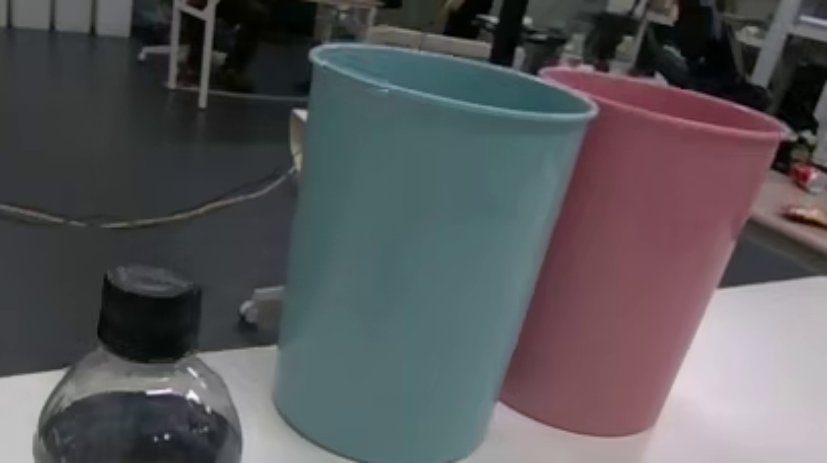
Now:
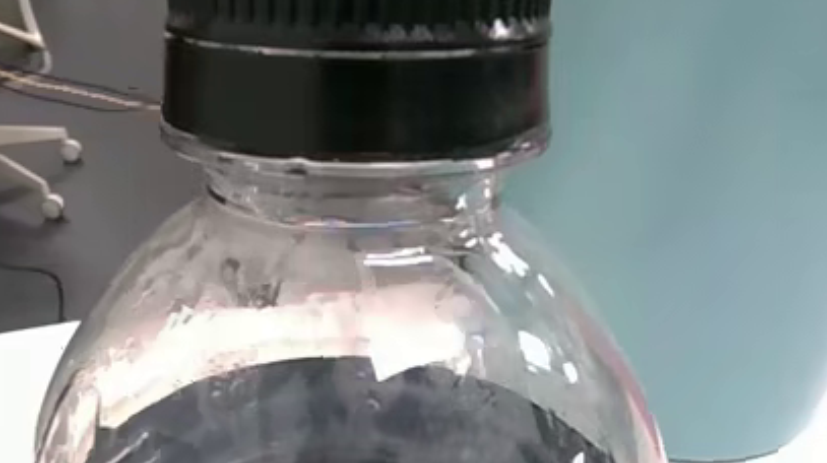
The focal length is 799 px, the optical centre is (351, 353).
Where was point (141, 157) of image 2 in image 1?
[46, 239]
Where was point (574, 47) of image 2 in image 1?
[317, 234]
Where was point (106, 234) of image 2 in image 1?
[9, 311]
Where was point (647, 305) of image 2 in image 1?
[361, 372]
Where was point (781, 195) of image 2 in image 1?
[418, 316]
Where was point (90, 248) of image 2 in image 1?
out of view
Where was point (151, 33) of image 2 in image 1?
[61, 122]
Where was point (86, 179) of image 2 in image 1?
out of view
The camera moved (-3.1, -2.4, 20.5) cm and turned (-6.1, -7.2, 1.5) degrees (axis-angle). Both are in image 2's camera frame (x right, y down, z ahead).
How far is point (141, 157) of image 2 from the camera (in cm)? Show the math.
Match in image 1: (46, 239)
Lens distortion: small
Corrected for the turn = (46, 239) rotated by (6.1, 7.2, -1.5) degrees = (148, 163)
Parallax in x = 148 - 141 = 7 px, too small to triangulate
Depth by eye ≈ 258.1 cm
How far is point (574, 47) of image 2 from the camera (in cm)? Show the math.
Match in image 1: (317, 234)
Lens distortion: small
Corrected for the turn = (317, 234) rotated by (6.1, 7.2, -1.5) degrees = (414, 144)
Parallax in x = 414 - 574 = -160 px
Pixels from centre = 414 - 351 = 63 px
Depth = (focal length * move right - pixels from centre * move ahead) / parallax = (799 * (-3.1) - 63 * 20.5) / (-160) = (-2476.9 - 1291.5) / (-160) = -3768.4 / (-160) = 23.6 cm
